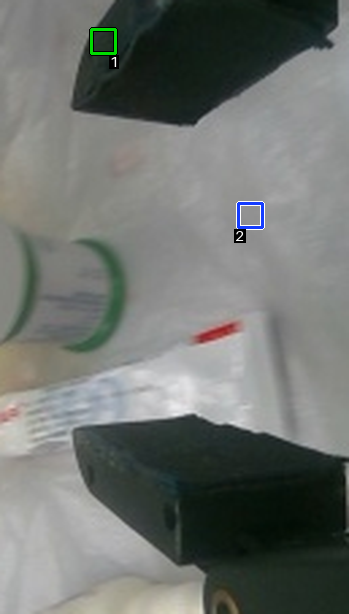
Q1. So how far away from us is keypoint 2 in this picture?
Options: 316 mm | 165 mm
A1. 165 mm

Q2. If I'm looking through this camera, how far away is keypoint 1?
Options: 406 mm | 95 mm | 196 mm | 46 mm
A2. 95 mm

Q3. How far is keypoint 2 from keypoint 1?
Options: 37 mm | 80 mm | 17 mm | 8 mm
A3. 80 mm

